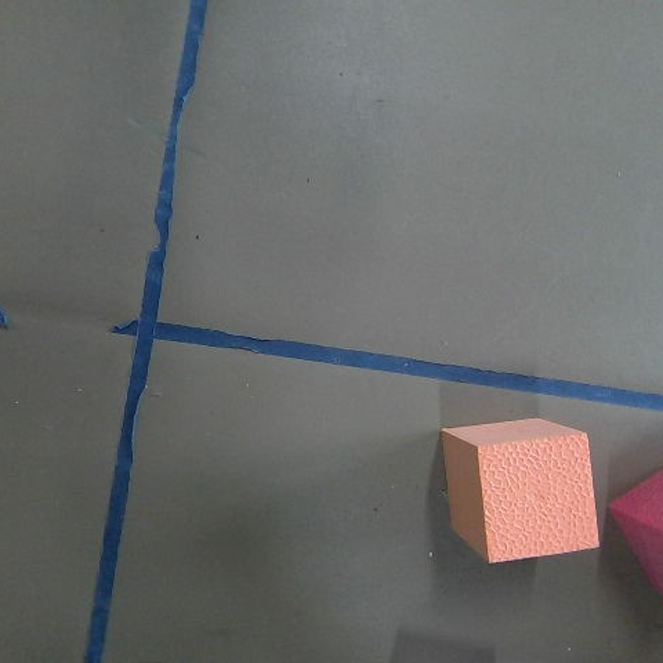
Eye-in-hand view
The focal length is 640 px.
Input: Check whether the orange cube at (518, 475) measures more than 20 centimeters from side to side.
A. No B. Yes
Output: A
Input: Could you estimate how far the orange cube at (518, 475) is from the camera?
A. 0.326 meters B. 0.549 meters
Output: A
